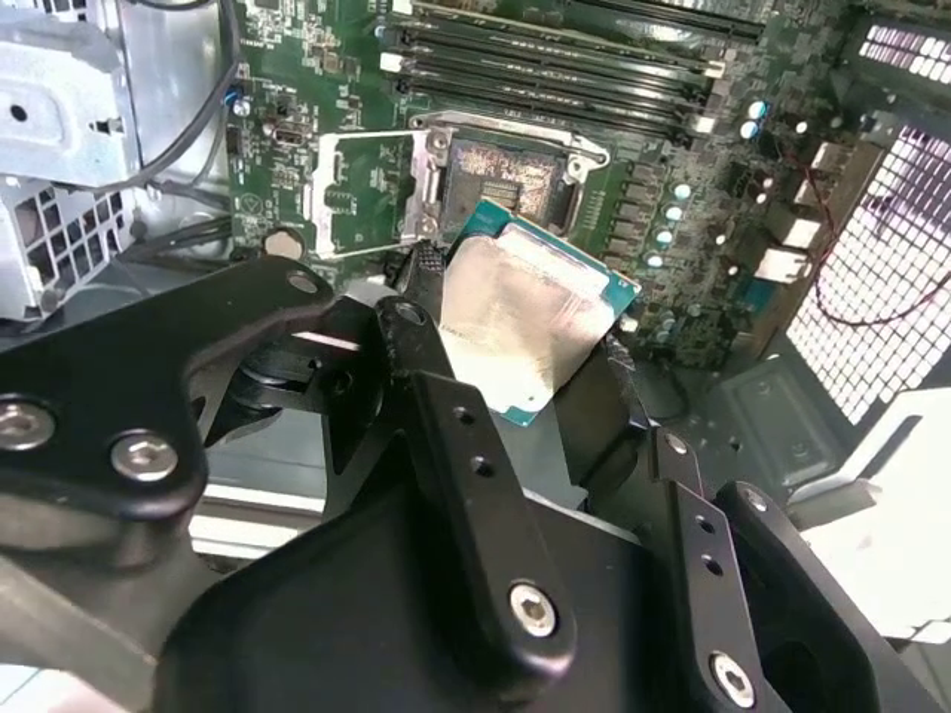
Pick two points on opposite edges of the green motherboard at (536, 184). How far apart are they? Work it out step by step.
Real size: about 29.3 cm
Edges: (232, 184), (795, 184)
Apparent size = 795 - 232 = 563 px
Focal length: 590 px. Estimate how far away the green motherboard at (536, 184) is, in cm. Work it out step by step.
Distance from the camera = focal length * real size / apparent size = 590 * 29.3 / 563 = 30.7 cm
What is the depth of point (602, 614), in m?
0.074
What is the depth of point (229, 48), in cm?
26.6
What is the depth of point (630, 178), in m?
0.306
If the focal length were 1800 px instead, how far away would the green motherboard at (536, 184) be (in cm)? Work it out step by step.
Distance from the camera = focal length * real size / apparent size = 1800 * 29.3 / 563 = 93.7 cm
